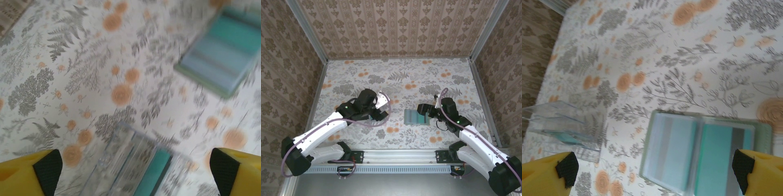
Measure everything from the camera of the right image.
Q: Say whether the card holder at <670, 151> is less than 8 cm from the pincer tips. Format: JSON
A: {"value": false}
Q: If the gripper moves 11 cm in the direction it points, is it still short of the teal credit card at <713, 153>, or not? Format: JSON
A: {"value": false}
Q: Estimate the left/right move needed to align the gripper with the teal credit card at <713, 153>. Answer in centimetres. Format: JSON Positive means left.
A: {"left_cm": -7.0}
